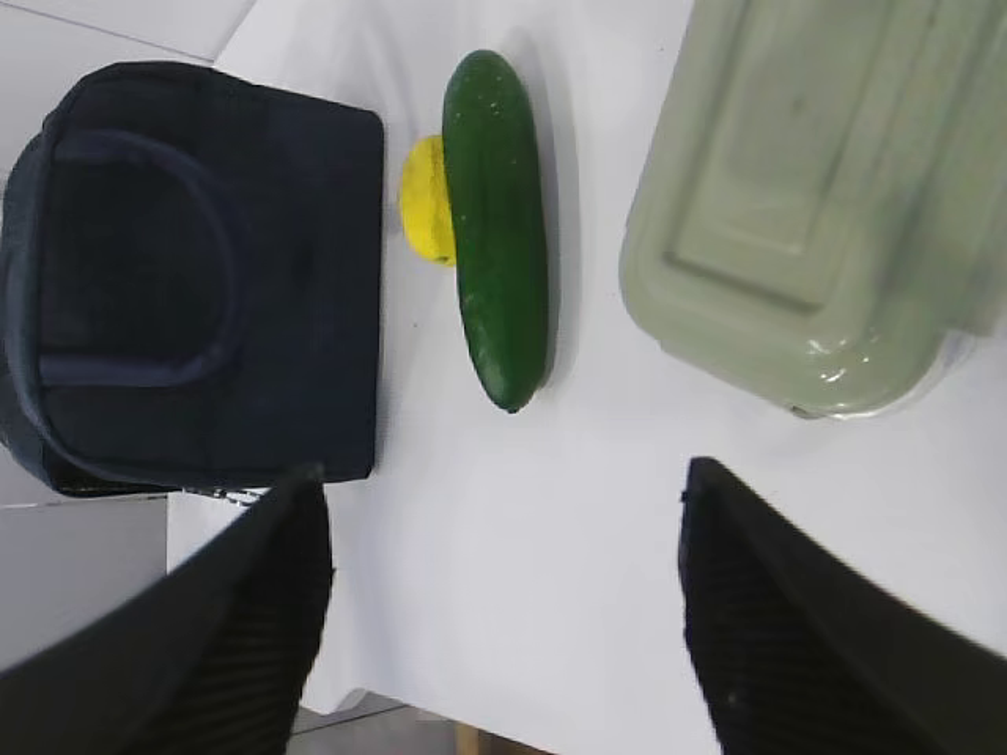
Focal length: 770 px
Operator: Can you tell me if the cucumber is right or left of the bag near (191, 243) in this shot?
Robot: right
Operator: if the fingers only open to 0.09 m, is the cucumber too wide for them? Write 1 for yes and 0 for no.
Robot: 0
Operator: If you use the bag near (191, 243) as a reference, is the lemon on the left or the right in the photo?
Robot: right
